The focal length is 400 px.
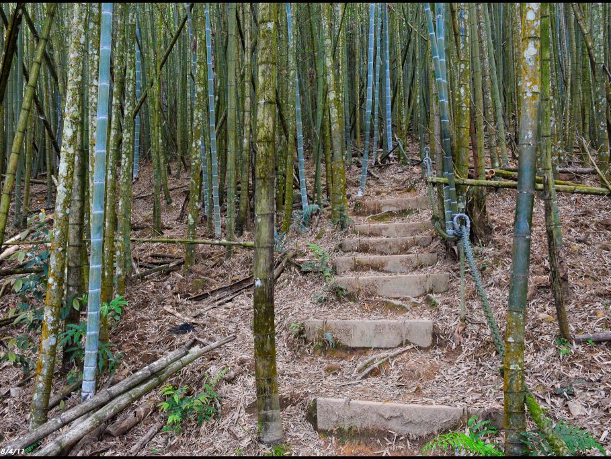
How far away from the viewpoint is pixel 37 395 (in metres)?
2.00

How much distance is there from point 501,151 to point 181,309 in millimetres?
3673

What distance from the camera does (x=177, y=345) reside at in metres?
2.76

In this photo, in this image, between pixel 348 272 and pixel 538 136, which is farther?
pixel 348 272

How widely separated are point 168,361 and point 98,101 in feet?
4.99

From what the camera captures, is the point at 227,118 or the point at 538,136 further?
the point at 227,118

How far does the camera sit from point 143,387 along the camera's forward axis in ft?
7.37

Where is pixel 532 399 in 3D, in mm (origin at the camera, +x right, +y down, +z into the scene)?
(978, 734, 1767)

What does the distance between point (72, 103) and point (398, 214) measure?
321 centimetres

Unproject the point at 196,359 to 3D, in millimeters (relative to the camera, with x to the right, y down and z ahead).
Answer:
(-697, 832, 2573)

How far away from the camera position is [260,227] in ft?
5.61

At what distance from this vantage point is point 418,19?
5543 mm

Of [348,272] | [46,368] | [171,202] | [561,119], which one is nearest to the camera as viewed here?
[46,368]

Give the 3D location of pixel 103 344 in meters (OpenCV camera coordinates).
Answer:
(-1.16, 0.66, 2.30)

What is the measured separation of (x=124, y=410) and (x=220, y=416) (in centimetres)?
53

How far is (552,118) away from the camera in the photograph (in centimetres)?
360

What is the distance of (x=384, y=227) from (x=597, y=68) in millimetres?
2103

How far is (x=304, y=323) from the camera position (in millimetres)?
2856

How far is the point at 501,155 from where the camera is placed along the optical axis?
441 cm

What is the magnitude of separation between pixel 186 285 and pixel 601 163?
3627 mm

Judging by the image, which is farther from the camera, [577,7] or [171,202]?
[171,202]

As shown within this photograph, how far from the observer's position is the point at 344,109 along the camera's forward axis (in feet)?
17.2

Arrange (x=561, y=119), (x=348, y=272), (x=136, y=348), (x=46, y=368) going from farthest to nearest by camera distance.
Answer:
(x=561, y=119) > (x=348, y=272) > (x=136, y=348) > (x=46, y=368)
